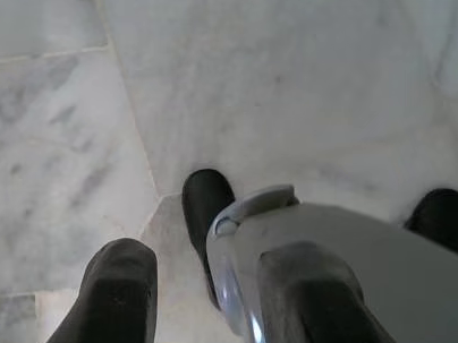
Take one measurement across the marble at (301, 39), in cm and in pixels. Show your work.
Actual span ≈ 37.5 cm
Edge pixels: (129, 90), (402, 10)
Span in pixels = √((402 − 129)² + (90 − 10)²) = 284 px
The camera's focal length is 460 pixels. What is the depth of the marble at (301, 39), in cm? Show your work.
Distance from the camera = focal length × actual span ÷ span in pixels = 460 × 37.5 ÷ 284 = 60.7 cm
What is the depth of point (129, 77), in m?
0.611
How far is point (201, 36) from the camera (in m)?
0.605
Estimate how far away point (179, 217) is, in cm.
62.8
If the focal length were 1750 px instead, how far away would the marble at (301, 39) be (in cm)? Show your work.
Distance from the camera = focal length × actual span ÷ span in pixels = 1750 × 37.5 ÷ 284 = 231.1 cm
